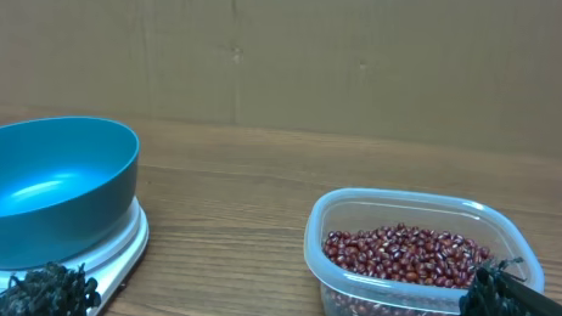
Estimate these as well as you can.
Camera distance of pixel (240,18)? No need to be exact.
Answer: Estimated at 57 centimeters.
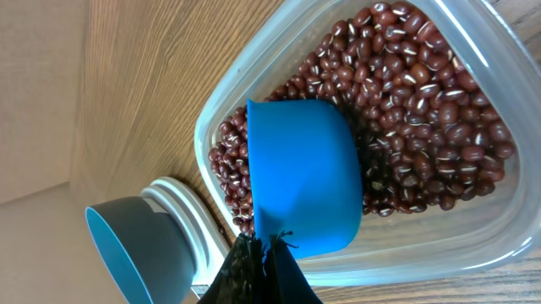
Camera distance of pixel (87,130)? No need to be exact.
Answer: Estimated at 57 centimeters.
